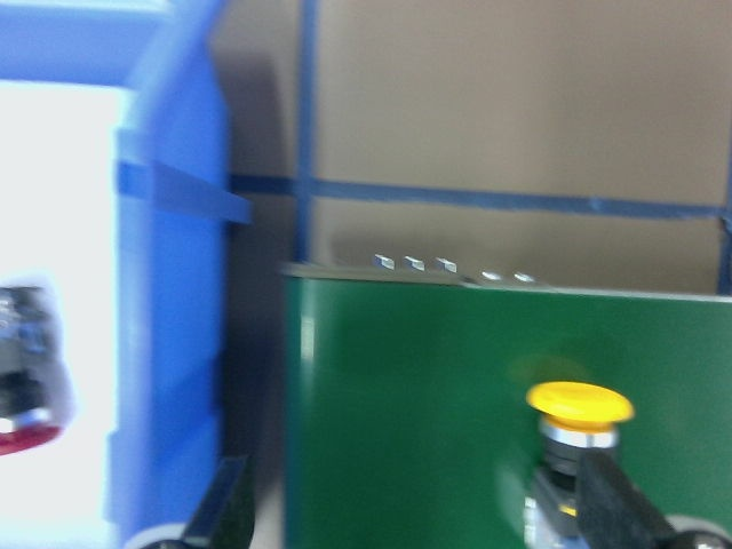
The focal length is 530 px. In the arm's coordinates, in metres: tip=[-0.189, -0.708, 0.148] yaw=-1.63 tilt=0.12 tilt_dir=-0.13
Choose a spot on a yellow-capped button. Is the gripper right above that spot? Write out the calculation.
Yellow-capped button: pixel (575, 406)
Where the gripper would land: (398, 409)
Offset right in the image: about 0.075 m
Offset up in the image: about 0.001 m
Image right, in the arm's axes = (cos(yaw), sin(yaw)) = (cos(-1.63), sin(-1.63)) = (-0.059, -0.998)
Image up, in the arm's axes = (-sin(yaw), cos(yaw)) = (0.998, -0.059)
Move = offset right * image right + offset up * image up = 0.075 * (-0.059, -0.998) + 0.001 * (0.998, -0.059) = (-0.003, -0.075) m
Target = tip + move = (-0.189, -0.708) + (-0.003, -0.075) = (-0.192, -0.783) m
Distance to move = sqrt((-0.003)^2 + (-0.075)^2) = 0.075 m
Lined up (within 0.02 m)? 0.075 >= 0.02, so no
